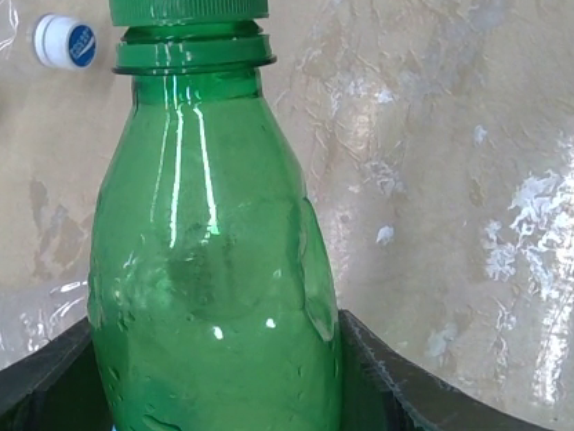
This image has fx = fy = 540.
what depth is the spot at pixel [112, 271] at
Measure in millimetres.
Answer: about 100 mm
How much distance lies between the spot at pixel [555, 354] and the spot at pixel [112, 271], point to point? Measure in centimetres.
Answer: about 22.4 cm
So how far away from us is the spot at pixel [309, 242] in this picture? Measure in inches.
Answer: about 4.2 in
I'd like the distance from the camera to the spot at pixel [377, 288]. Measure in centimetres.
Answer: about 27.7 cm
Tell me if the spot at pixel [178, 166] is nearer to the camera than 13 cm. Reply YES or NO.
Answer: YES
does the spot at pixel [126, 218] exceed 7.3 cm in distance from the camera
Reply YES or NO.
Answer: YES
